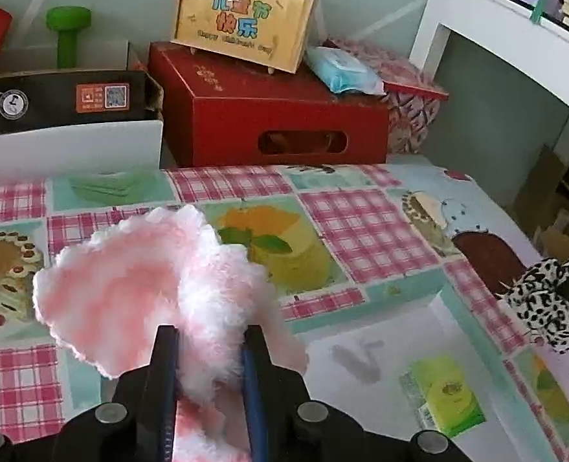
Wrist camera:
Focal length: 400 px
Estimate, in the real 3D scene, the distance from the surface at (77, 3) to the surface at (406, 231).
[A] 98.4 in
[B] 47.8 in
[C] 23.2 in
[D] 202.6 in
C
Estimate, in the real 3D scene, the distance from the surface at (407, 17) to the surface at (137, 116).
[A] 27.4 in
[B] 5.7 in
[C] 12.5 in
A
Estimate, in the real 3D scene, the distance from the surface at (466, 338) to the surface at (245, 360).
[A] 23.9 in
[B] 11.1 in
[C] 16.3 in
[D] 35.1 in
B
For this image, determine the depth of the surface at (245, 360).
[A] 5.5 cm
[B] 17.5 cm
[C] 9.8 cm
C
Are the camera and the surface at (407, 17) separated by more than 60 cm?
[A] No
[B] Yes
B
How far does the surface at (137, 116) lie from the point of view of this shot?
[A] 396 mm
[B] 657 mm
A
